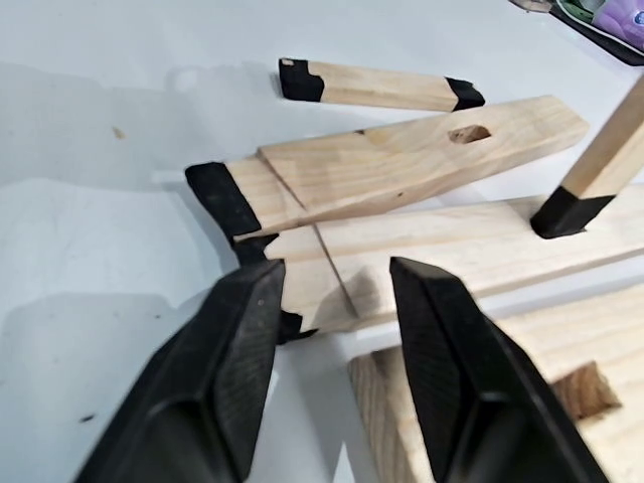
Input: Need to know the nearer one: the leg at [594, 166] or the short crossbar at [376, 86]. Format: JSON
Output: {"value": "leg"}
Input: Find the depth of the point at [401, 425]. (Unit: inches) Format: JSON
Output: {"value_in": 3.4}
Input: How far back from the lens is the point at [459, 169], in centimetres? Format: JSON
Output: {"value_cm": 16.4}
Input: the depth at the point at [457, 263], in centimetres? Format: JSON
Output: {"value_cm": 13.1}
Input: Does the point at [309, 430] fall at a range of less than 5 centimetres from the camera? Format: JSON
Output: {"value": false}
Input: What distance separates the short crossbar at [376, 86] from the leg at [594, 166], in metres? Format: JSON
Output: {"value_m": 0.137}
